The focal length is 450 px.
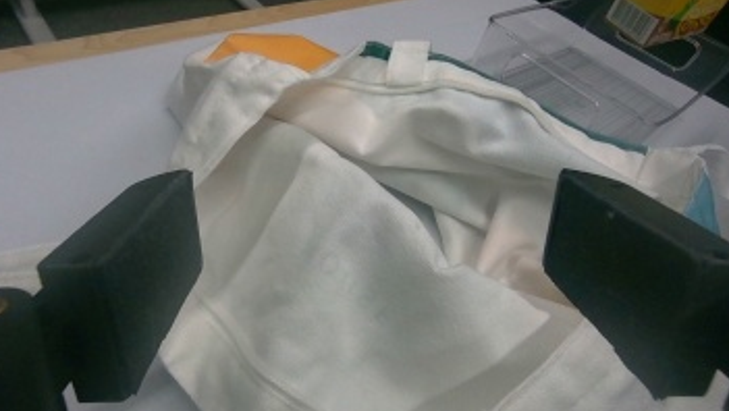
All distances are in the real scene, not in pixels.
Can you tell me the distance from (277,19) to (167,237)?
1.469 ft

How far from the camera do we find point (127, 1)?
66.43 inches

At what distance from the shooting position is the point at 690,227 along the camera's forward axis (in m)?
0.078

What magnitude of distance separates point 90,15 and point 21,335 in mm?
1903

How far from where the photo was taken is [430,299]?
177 mm

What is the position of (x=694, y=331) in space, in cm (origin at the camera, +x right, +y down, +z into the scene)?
(5.2, 2.0, 7.2)

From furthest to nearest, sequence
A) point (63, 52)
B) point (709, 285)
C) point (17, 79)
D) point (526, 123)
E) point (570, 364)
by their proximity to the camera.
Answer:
point (63, 52) > point (17, 79) > point (526, 123) > point (570, 364) > point (709, 285)

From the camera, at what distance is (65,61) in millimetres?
339

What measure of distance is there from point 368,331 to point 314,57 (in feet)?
0.632

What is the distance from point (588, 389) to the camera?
0.164 meters

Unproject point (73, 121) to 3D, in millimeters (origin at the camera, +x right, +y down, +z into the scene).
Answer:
(-198, -57, 298)

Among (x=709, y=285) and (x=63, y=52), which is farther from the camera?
(x=63, y=52)

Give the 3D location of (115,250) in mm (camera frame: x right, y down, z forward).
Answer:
(-38, 7, 67)

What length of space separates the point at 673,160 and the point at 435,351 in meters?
0.200

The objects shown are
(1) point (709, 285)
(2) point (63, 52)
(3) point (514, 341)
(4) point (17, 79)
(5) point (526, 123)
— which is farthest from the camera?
(2) point (63, 52)

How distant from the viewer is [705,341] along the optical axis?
0.073 meters

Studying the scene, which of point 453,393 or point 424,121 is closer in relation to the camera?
point 453,393

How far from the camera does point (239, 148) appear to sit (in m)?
0.235

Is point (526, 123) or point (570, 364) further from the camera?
point (526, 123)

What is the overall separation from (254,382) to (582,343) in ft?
0.396

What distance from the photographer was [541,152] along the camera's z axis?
26.4cm

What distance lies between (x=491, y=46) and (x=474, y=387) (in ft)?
0.989

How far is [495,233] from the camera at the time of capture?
0.940 ft
